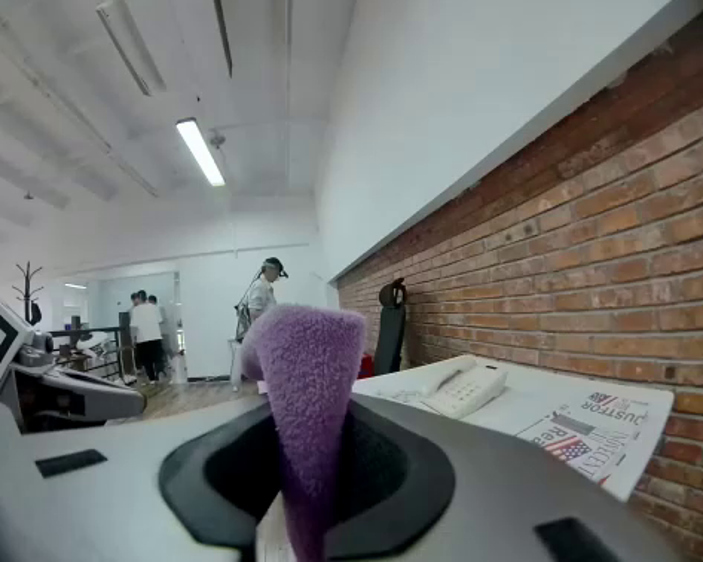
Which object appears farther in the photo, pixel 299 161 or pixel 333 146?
pixel 299 161

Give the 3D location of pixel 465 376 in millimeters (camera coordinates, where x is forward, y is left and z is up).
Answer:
(594, -331, -268)

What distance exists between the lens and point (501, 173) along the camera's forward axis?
0.706 meters

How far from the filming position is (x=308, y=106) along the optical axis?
79.91 inches

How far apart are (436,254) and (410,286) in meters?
0.329

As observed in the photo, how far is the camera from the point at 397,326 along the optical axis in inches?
45.66

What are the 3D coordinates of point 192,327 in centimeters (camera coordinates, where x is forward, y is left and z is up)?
(304.8, 256.1, -78.1)

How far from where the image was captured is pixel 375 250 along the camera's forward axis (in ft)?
5.764

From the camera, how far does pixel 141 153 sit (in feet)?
6.412

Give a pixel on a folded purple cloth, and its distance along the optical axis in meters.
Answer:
(302, 406), 0.067 meters

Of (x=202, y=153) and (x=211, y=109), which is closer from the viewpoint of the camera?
(x=211, y=109)

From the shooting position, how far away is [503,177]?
2.315 feet

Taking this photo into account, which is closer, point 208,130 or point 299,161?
point 208,130

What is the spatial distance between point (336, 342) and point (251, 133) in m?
2.986

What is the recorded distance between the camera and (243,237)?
3.383 meters

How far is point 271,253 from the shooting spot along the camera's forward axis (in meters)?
3.490

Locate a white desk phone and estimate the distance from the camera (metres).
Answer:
(468, 388), 0.533 metres

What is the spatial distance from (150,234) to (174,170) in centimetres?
128.8

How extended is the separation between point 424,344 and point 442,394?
0.791 m
